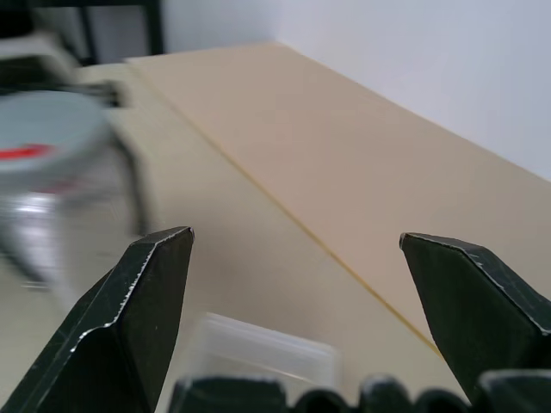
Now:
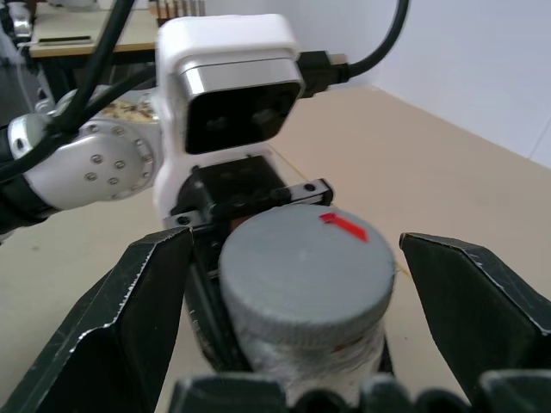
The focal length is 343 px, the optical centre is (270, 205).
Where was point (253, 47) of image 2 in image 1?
out of view
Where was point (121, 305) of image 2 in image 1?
on the gripper
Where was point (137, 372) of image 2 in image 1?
on the gripper
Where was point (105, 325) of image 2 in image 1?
on the gripper
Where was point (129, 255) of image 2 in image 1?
on the gripper
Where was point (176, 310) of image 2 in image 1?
on the gripper
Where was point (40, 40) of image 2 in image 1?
out of view
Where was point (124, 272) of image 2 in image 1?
on the gripper
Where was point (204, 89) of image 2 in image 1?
out of view
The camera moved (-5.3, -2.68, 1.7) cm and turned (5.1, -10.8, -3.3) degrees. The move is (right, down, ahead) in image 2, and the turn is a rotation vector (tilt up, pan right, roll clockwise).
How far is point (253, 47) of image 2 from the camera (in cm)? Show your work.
Same point in image 1: out of view, so can't triangulate
Depth by eye ≈ 11.1 cm
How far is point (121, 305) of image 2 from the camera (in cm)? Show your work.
Same point in image 1: it moves with the camera, so can't triangulate
Depth by eye ≈ 6.0 cm
